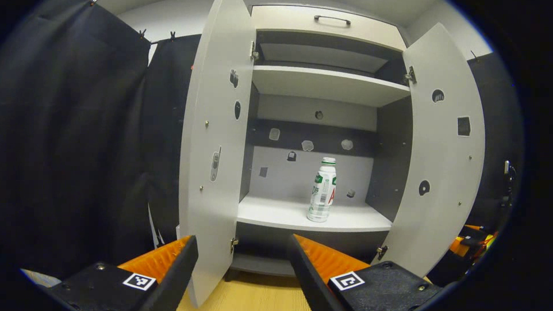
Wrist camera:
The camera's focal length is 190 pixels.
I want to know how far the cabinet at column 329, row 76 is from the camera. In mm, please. Seen from the camera, the cabinet at column 329, row 76 lies at a depth of 448 mm.
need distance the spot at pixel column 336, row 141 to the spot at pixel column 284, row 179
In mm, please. The actual distance between the spot at pixel column 336, row 141 and the spot at pixel column 284, row 179 is close to 265 mm.
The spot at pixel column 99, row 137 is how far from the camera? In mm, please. Looking through the camera, the spot at pixel column 99, row 137 is about 570 mm away.
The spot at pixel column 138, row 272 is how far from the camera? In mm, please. The estimated depth of the spot at pixel column 138, row 272 from the camera is 64 mm.
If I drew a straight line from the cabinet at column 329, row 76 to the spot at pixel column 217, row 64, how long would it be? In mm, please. Between the cabinet at column 329, row 76 and the spot at pixel column 217, row 64, the distance is 336 mm.
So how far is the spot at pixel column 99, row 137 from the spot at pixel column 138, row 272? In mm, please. A straight line from the spot at pixel column 99, row 137 to the spot at pixel column 138, row 272 would be 927 mm long.
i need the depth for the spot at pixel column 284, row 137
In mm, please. Looking through the camera, the spot at pixel column 284, row 137 is about 705 mm away.
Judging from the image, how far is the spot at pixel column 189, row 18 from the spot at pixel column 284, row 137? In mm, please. Measured in 3D, the distance from the spot at pixel column 189, row 18 to the spot at pixel column 284, row 137 is 1215 mm.
